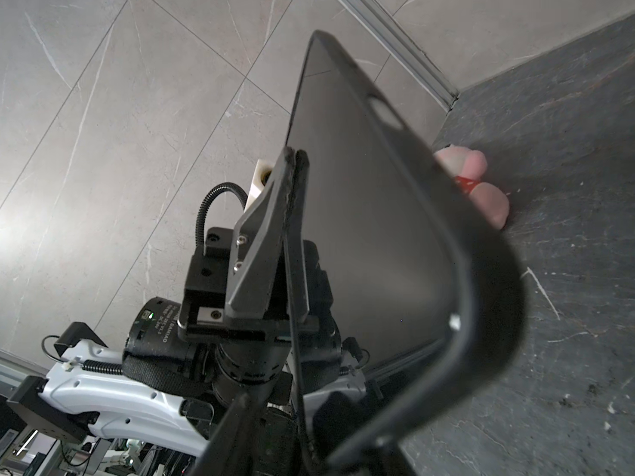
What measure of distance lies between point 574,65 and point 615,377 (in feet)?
1.39

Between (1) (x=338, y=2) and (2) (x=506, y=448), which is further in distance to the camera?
(1) (x=338, y=2)

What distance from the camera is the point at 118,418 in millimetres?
308

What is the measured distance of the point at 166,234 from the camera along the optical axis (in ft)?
2.01

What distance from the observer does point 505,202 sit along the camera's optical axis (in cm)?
38.1

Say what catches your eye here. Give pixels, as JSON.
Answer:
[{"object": "case", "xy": [488, 302]}]

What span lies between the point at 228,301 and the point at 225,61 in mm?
623

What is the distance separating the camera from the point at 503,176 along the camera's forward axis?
451 mm

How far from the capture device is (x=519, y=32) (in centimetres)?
53.8

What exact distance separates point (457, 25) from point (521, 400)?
0.63m

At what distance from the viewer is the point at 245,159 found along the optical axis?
64.2 centimetres

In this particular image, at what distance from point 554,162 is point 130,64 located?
29.11 inches

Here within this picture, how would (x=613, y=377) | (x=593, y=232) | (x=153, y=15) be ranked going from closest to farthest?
(x=613, y=377), (x=593, y=232), (x=153, y=15)

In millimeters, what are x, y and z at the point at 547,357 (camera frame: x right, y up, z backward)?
(220, -107, -287)

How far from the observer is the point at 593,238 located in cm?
30.7

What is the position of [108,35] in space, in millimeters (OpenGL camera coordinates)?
(-407, 366, -545)

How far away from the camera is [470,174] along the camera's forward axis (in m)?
0.42
